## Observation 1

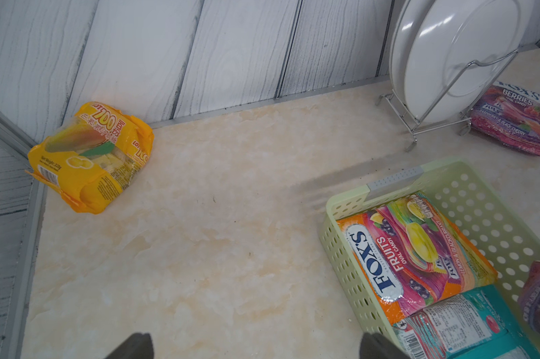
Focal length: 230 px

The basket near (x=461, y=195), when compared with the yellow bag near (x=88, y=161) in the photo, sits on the right.
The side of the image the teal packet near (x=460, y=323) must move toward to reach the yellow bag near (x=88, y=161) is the left.
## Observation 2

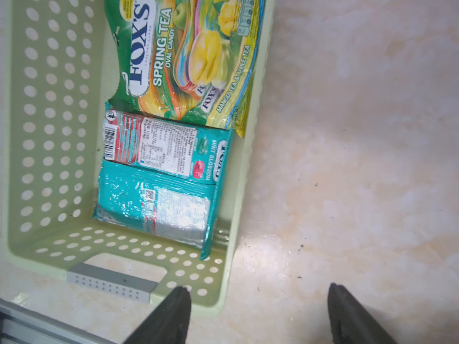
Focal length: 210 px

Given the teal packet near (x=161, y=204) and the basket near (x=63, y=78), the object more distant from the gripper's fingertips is the basket.
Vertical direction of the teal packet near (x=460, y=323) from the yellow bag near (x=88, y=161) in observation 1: down
